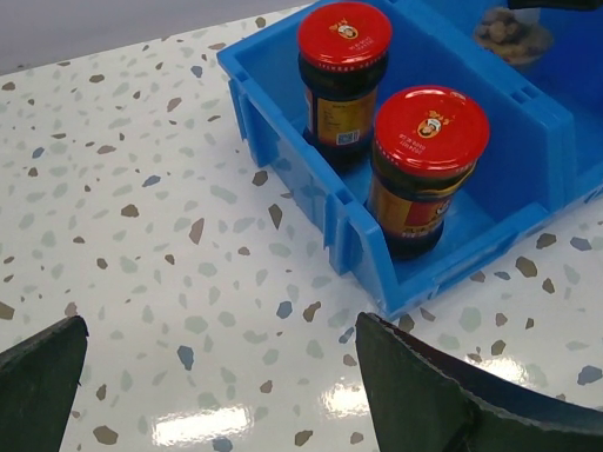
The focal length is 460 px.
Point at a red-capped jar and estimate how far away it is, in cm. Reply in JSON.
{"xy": [431, 137], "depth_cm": 26.9}
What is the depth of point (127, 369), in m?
0.375
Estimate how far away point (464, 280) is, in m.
0.369
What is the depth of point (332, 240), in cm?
35.1
